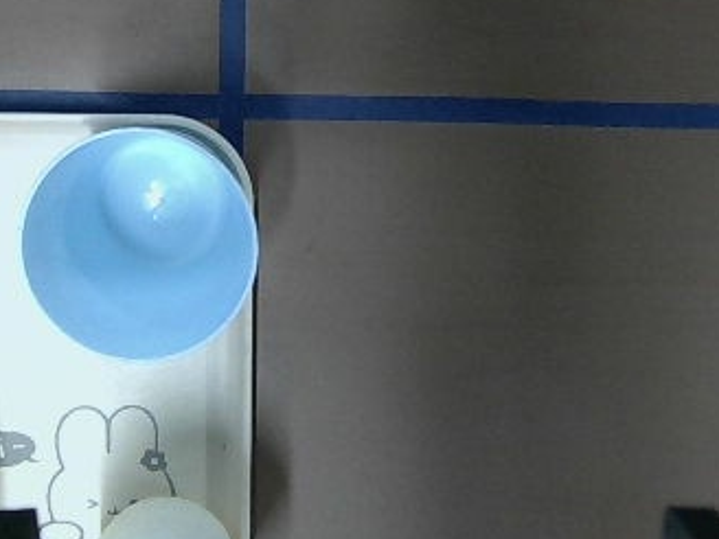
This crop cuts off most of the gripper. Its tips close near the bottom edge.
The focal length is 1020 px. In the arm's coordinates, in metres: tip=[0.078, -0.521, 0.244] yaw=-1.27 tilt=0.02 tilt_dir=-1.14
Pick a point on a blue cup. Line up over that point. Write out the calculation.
Blue cup: pixel (137, 226)
Where the gripper would land: (302, 238)
Offset right in the picture: about -0.066 m
Offset up in the picture: about 0.007 m
Picture right, in the arm's axes = (cos(yaw), sin(yaw)) = (cos(-1.27), sin(-1.27)) = (0.296, -0.955)
Picture up, in the arm's axes = (-sin(yaw), cos(yaw)) = (0.955, 0.296)
Move = offset right * picture right + offset up * picture up = -0.066 * (0.296, -0.955) + 0.007 * (0.955, 0.296) = (-0.013, 0.065) m
Goal = tip + move = (0.078, -0.521) + (-0.013, 0.065) = (0.065, -0.456) m
Distance to move = sqrt((-0.013)^2 + 0.065^2) = 0.066 m
Lined up already (within 0.02 m)? 0.066 >= 0.02, so no
